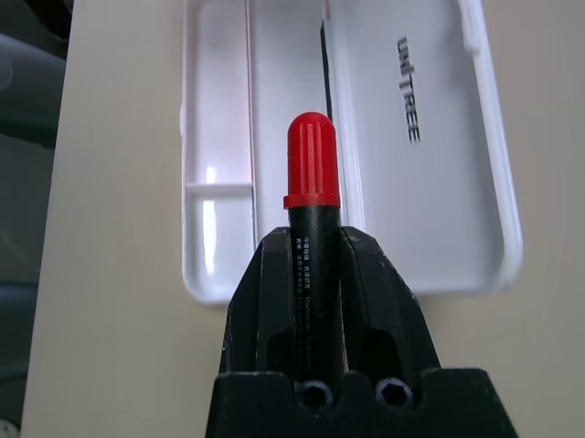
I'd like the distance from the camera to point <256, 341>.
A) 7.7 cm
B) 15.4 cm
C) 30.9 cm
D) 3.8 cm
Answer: A
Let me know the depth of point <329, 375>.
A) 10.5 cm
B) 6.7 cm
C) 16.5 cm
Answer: A
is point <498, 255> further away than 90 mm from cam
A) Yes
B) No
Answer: A
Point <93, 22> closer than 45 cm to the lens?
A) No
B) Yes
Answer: B
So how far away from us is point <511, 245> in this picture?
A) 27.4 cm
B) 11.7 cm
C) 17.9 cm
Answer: B
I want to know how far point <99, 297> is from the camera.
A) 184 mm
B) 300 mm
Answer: A
